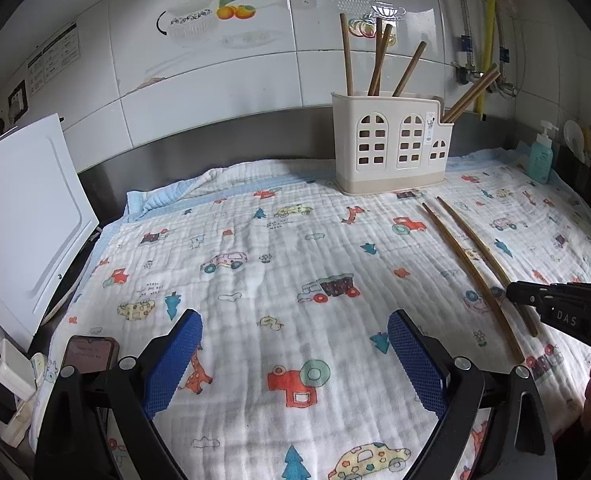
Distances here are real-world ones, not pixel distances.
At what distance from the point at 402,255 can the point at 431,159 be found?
19.4 centimetres

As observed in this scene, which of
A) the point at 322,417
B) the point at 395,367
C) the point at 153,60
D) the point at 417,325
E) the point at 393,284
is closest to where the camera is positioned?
the point at 322,417

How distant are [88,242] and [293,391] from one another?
429 mm

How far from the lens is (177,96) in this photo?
33.8 centimetres

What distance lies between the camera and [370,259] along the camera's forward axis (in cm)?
23.6

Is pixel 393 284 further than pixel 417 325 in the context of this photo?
Yes

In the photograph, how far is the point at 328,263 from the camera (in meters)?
0.24

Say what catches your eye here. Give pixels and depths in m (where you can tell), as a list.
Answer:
- white board (22,226)
- holder (391,146): 0.299 m
- white plug (14,372)
- phone (90,352)
- steel backsplash (213,146): 0.388 m

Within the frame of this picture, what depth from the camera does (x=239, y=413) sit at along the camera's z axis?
0.13 m

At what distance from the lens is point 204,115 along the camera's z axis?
1.217ft

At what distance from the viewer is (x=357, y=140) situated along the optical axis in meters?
0.29

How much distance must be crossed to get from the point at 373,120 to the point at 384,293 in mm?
212

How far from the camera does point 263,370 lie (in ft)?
0.51

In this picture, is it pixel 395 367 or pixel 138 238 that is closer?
pixel 395 367

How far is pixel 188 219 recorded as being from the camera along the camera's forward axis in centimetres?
33.6

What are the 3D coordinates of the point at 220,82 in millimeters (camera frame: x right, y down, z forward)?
(-127, -270, 342)

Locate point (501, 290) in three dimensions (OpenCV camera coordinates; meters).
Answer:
(0.205, 0.049, 0.175)

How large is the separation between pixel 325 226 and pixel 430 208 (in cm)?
15.3
